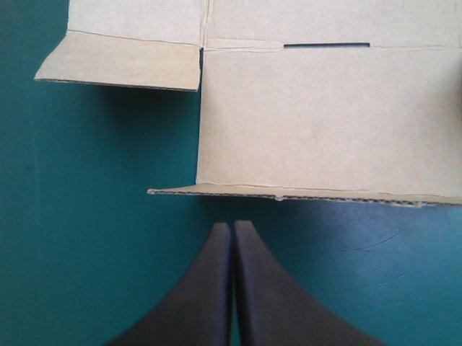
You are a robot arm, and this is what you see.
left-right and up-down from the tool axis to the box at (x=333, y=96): 74 mm right, 21 mm up.
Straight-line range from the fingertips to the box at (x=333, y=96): 168 mm.
